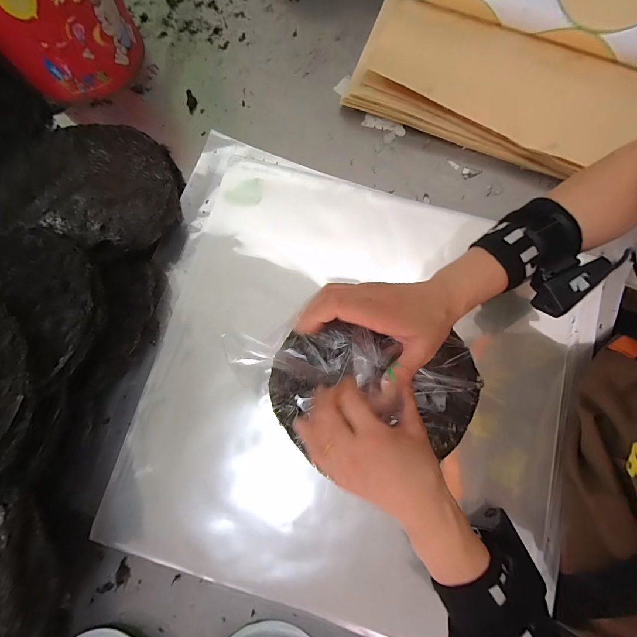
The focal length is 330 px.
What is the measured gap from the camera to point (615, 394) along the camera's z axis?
319mm

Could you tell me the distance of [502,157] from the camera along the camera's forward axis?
1.392 feet

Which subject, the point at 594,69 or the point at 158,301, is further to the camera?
the point at 594,69

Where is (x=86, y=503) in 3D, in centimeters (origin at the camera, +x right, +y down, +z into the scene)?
(-23.4, 18.7, 33.1)

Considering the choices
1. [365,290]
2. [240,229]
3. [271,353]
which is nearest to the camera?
[365,290]

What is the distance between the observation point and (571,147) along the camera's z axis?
476 millimetres

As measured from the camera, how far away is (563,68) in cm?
43.8

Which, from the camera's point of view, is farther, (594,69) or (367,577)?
(594,69)

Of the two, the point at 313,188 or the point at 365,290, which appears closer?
the point at 365,290

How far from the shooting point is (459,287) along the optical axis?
0.317m

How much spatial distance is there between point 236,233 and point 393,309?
0.725 feet

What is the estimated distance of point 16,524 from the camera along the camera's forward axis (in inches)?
9.93

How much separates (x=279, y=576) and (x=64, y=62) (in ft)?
2.043

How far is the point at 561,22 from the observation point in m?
0.424

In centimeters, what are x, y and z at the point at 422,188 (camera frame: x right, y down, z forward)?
(13.3, -16.6, 42.0)

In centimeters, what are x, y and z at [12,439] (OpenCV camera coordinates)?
(-23.9, 9.4, 25.5)

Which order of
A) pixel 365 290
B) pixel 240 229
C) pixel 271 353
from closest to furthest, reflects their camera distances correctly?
pixel 365 290, pixel 271 353, pixel 240 229

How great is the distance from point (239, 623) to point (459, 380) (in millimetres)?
328

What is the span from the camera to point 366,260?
1.370 feet

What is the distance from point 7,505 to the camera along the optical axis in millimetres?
251

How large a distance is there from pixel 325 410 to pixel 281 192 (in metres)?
0.266

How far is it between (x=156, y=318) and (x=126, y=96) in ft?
1.043

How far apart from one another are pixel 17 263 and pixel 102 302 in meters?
0.090
